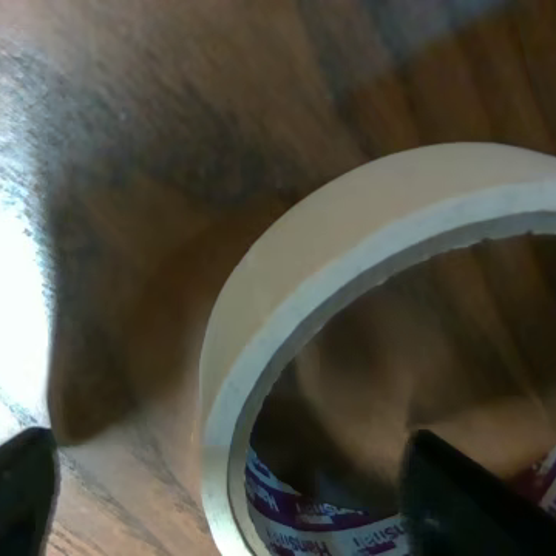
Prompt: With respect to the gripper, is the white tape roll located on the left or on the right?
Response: right

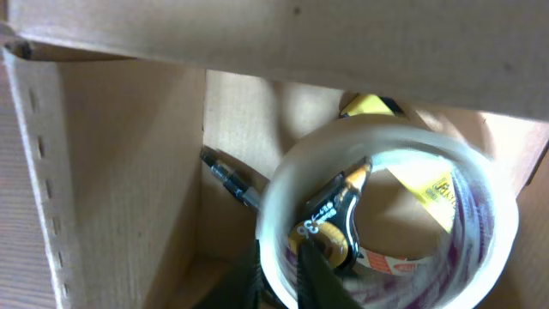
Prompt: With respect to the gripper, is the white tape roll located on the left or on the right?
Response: right

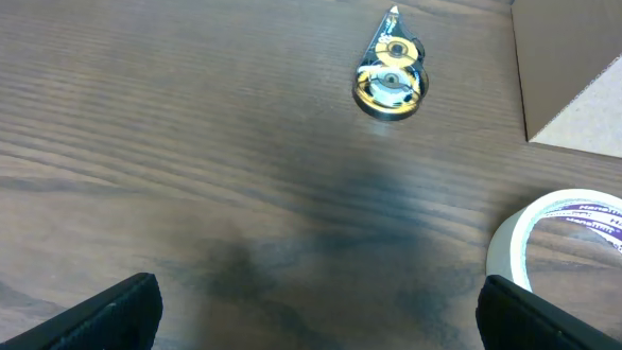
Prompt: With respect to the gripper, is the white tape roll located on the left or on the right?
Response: right

